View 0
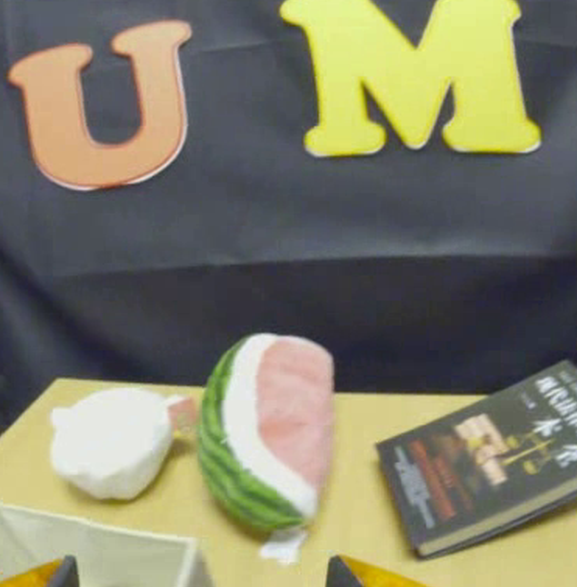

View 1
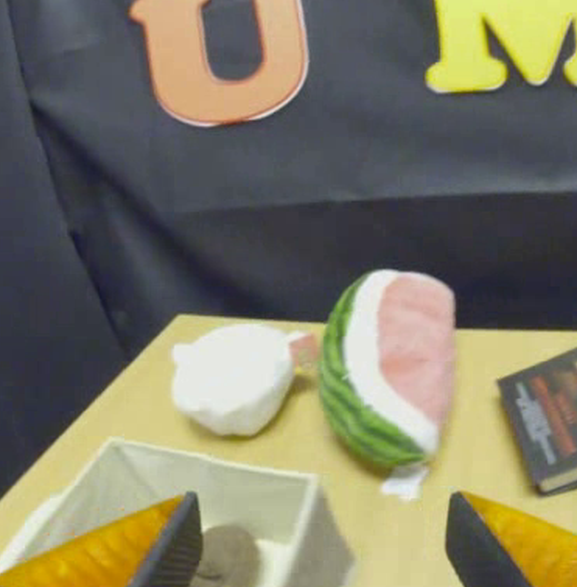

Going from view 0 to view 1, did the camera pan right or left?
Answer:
left
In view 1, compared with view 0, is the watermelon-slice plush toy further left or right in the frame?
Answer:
right
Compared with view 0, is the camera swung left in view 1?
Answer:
yes
